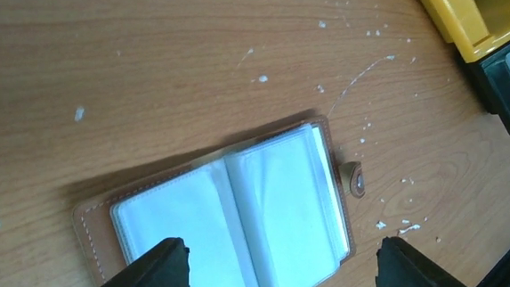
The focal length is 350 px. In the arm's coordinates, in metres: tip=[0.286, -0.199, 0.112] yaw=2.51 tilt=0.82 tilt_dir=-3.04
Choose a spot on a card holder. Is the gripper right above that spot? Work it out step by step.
Card holder: pixel (94, 229)
Spot straight below the gripper: (168, 218)
Gap right in the image ≈ -0.028 m
Gap up in the image ≈ -0.004 m
Image right, in the arm's axes = (cos(yaw), sin(yaw)) = (cos(2.51), sin(2.51)) = (-0.807, 0.590)
Image up, in the arm's axes = (-sin(yaw), cos(yaw)) = (-0.590, -0.807)
Move = gap right × image right + gap up × image up = -0.028 × (-0.807, 0.590) + (-0.004) × (-0.590, -0.807) = (0.025, -0.013) m
Target = tip + move = (0.286, -0.199) + (0.025, -0.013) = (0.311, -0.212) m
Length of the move = √(0.025² + (-0.013)²) = 0.028 m
Lined up (within 0.02 m)? 0.028 ≥ 0.02, so no
